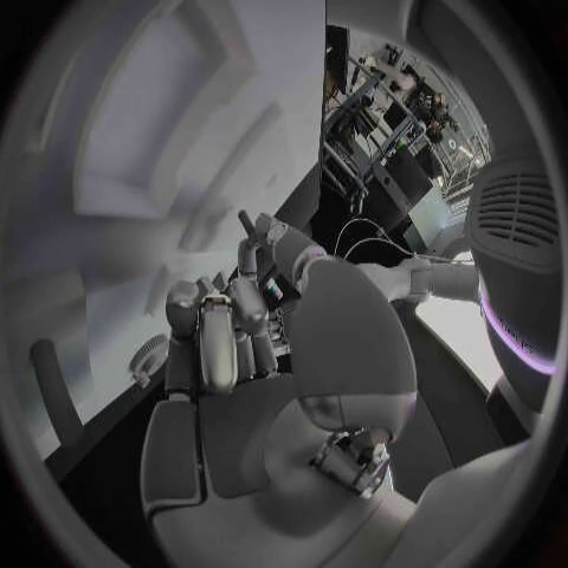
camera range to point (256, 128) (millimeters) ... 85
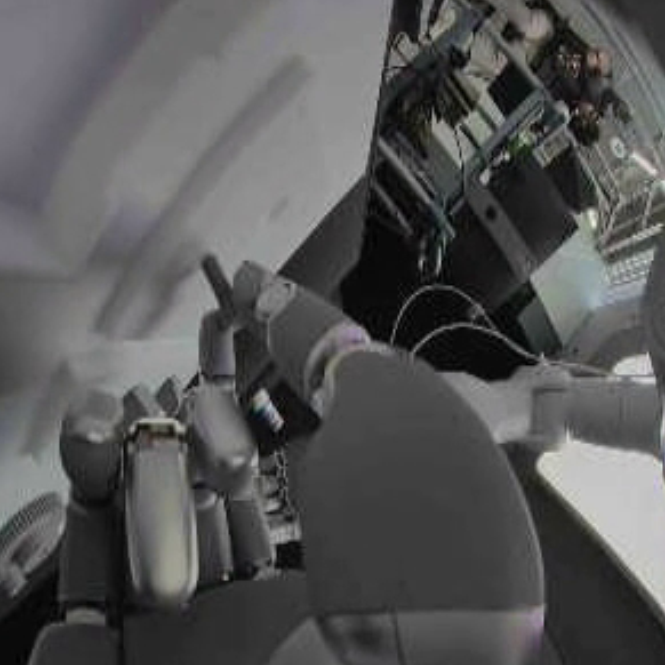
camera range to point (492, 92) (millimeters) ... 1206
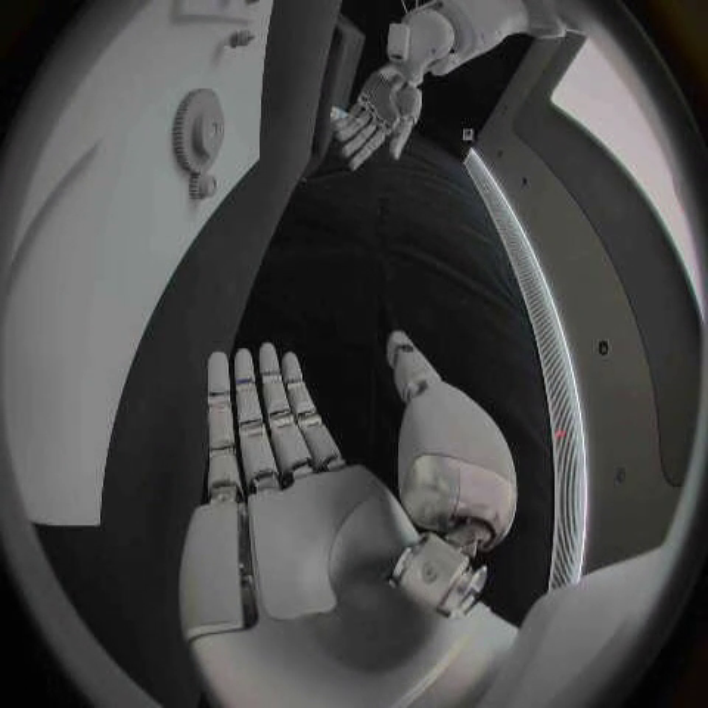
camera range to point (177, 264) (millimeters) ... 131
